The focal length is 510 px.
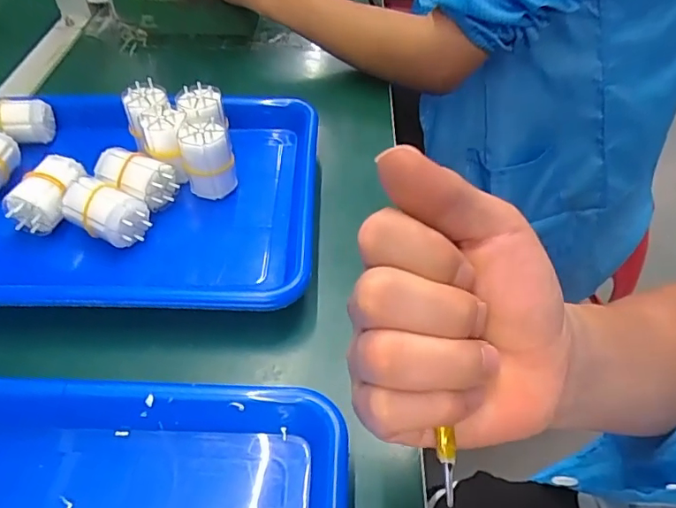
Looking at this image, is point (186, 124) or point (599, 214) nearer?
point (186, 124)

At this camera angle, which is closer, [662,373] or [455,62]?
[662,373]

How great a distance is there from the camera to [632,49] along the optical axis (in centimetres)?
57.7

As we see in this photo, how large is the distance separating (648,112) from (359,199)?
384 millimetres

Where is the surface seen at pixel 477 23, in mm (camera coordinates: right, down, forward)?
(134, -221, 493)

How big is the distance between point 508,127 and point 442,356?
53.5 cm

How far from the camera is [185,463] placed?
0.979 feet

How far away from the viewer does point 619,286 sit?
906 mm

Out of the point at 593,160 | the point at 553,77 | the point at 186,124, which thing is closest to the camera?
the point at 186,124

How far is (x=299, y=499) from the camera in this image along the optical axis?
28.6 centimetres

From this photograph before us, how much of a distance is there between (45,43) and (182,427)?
60.1 centimetres

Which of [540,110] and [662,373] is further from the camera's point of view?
[540,110]

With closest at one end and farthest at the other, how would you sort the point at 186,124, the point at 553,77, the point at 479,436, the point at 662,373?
the point at 479,436
the point at 662,373
the point at 186,124
the point at 553,77

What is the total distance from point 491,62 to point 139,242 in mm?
439

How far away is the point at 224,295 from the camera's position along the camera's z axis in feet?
1.12

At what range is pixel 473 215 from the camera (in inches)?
7.91

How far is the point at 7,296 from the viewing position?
33.8 cm

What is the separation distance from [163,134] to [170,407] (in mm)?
222

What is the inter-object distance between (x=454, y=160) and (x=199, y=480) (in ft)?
1.79

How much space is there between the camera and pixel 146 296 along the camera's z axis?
340 millimetres

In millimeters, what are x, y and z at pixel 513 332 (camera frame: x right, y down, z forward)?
(69, 31, 202)

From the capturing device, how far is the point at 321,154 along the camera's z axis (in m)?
0.58

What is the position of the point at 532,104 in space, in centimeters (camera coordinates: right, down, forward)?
(23.7, -18.2, 62.7)
